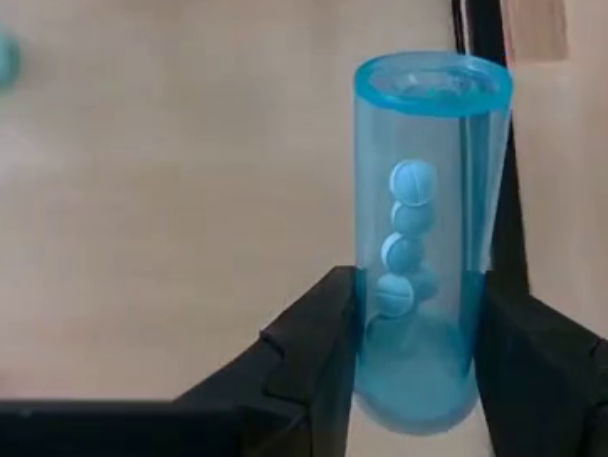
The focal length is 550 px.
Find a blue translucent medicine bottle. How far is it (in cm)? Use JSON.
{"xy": [432, 94], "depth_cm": 8.2}
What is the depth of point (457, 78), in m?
0.086
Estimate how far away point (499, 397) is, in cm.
8.5
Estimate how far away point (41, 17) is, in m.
0.200
